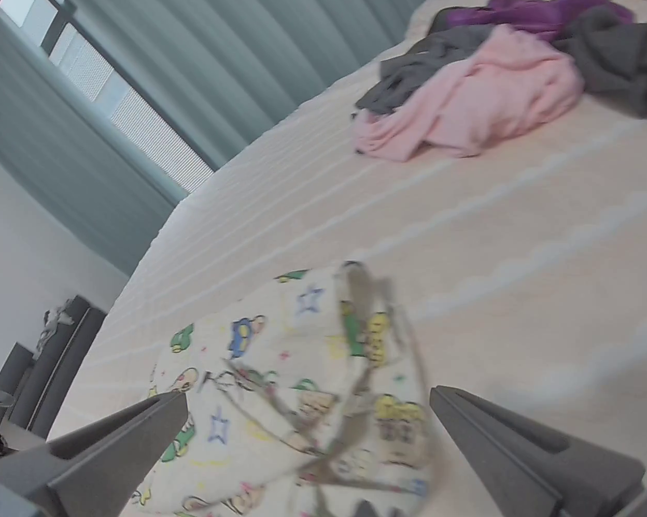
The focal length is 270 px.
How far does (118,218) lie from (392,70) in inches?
90.45

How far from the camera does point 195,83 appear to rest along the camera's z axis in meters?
1.257

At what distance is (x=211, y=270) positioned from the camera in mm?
460

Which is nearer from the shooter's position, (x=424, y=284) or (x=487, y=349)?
(x=487, y=349)

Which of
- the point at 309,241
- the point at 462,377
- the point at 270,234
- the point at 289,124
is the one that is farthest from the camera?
the point at 289,124

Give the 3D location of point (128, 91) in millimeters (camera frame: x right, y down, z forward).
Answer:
(-1216, -1078, 1276)

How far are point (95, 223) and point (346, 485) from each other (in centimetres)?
264.8

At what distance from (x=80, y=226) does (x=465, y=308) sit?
2825mm

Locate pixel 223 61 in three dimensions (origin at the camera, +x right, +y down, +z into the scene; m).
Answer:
(-0.523, -1.070, 1.193)

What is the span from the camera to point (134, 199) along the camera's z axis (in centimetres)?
171.6

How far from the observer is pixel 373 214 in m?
0.287

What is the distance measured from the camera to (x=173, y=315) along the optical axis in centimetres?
43.7

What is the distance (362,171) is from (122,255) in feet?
8.393

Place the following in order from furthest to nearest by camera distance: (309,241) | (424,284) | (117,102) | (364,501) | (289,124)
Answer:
(117,102) > (289,124) > (309,241) > (424,284) > (364,501)

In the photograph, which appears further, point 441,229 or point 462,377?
point 441,229

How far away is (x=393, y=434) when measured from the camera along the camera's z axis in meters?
0.131

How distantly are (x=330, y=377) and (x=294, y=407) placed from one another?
0.032 m

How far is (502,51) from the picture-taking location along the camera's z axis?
0.710ft

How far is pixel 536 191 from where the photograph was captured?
182mm

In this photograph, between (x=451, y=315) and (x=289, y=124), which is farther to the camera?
(x=289, y=124)

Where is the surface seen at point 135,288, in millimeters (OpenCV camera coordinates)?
(-646, 104, 790)

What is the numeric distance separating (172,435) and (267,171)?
2.177 feet

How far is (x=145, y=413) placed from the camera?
0.064 m
